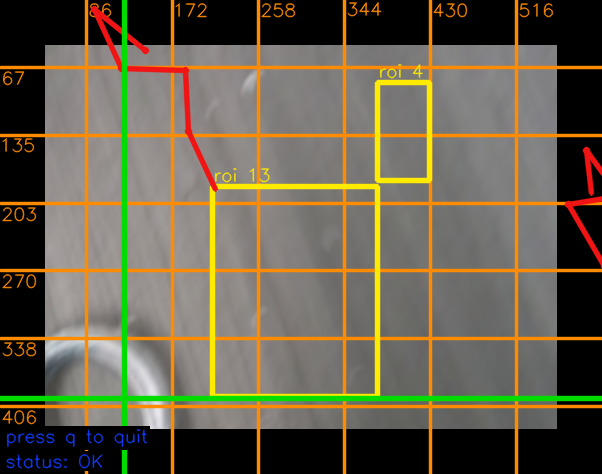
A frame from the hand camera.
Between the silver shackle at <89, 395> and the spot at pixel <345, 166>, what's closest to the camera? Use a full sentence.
Checking the silver shackle at <89, 395> against the spot at pixel <345, 166>, the one with less depth is the silver shackle at <89, 395>.
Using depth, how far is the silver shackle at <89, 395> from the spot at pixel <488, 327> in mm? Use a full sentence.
The real-world distance between the silver shackle at <89, 395> and the spot at pixel <488, 327> is approximately 84 mm.
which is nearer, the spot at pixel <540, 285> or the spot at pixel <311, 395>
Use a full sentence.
Checking the spot at pixel <540, 285> against the spot at pixel <311, 395>, the one with less depth is the spot at pixel <311, 395>.
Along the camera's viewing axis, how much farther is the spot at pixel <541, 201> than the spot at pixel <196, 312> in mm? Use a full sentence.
The depth of the spot at pixel <541, 201> exceeds that of the spot at pixel <196, 312> by 30 mm.
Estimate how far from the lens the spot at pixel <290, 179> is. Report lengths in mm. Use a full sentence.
The camera depth at the spot at pixel <290, 179> is 118 mm.
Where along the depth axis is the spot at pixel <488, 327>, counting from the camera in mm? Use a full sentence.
The camera depth at the spot at pixel <488, 327> is 124 mm.
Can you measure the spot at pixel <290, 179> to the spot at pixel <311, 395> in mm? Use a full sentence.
The estimated distance from the spot at pixel <311, 395> to the spot at pixel <290, 179> is 44 mm.
